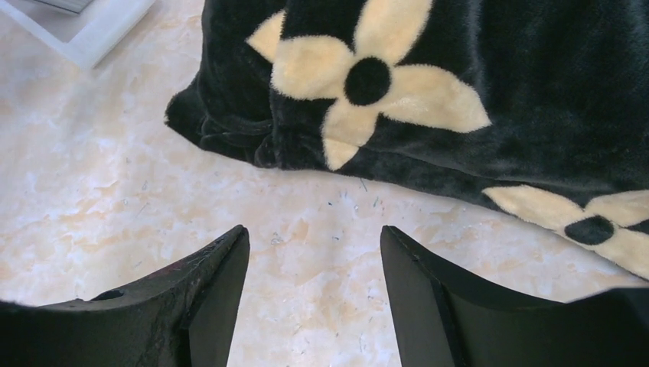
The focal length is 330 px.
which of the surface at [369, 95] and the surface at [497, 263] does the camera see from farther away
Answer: the surface at [497, 263]
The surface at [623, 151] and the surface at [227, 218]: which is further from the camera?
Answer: the surface at [227, 218]
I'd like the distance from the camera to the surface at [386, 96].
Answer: about 22.1 cm
